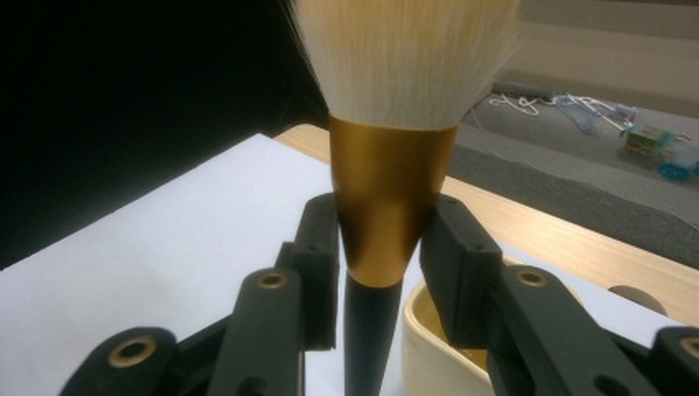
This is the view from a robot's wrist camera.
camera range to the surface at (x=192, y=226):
44.0 cm
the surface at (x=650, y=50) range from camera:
109.5 cm
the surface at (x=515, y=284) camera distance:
6.7 cm
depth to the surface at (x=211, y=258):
39.9 cm
